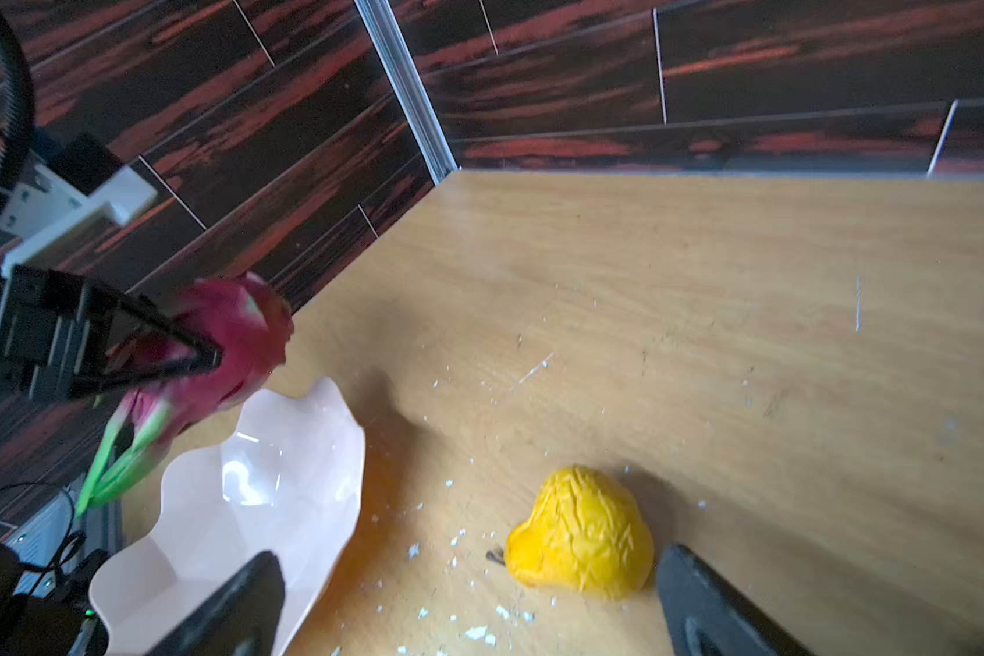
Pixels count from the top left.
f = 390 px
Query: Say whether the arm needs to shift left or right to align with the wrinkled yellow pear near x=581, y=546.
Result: right
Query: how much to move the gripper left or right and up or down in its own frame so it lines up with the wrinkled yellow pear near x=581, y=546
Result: right by 5.6 centimetres / down by 8.3 centimetres
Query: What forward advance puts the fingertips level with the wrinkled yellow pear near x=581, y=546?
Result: 7.2 centimetres
